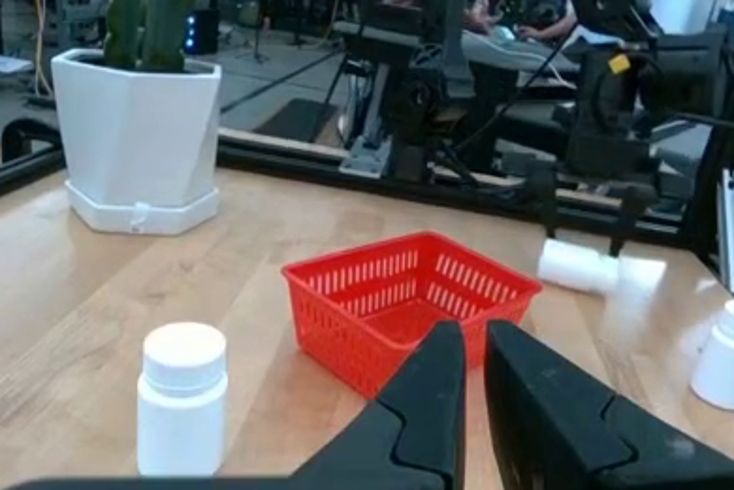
Looking at the fingertips, which is closer: the red basket at [377, 291] or the round cap at [185, 345]?
the round cap
